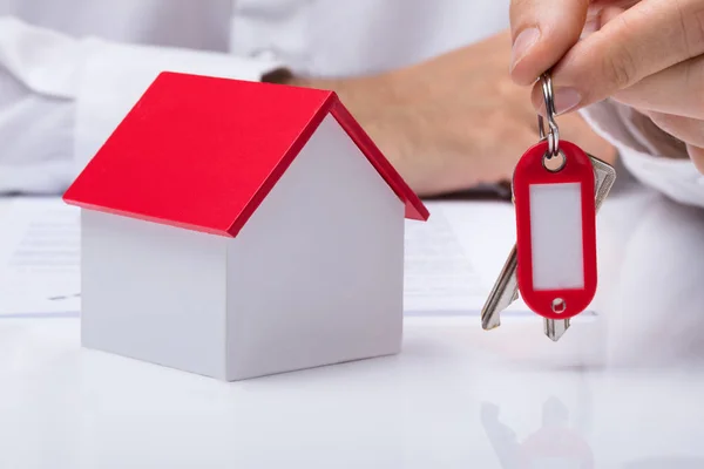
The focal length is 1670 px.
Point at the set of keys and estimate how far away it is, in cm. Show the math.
Pixel: (552, 229)
Opposite edges: (545, 332), (549, 76)
Apparent size = √((549 − 545)² + (332 − 76)²) = 256 px
Real size ≈ 7.3 cm
Distance = focal length × real size / apparent size = 1670 × 7.3 / 256 = 47.6 cm
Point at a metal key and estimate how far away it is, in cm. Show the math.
Pixel: (509, 267)
Opposite edges: (491, 328), (610, 167)
Apparent size = √((610 − 491)² + (328 − 167)²) = 200 px
Real size ≈ 5.9 cm
Distance = focal length × real size / apparent size = 1670 × 5.9 / 200 = 49.3 cm
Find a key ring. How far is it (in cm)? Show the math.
Pixel: (550, 119)
Opposite edges: (546, 72), (552, 157)
Apparent size = √((552 − 546)² + (157 − 72)²) = 85 px
Real size ≈ 2.4 cm
Distance = focal length × real size / apparent size = 1670 × 2.4 / 85 = 47.2 cm
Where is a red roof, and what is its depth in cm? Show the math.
Pixel: (215, 154)
Opposite edges: (74, 182), (363, 133)
Apparent size = √((363 − 74)² + (182 − 133)²) = 293 px
Real size ≈ 8.6 cm
Distance = focal length × real size / apparent size = 1670 × 8.6 / 293 = 49.0 cm
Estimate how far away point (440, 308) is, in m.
0.559
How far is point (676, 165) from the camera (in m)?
0.674
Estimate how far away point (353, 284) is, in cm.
49.9
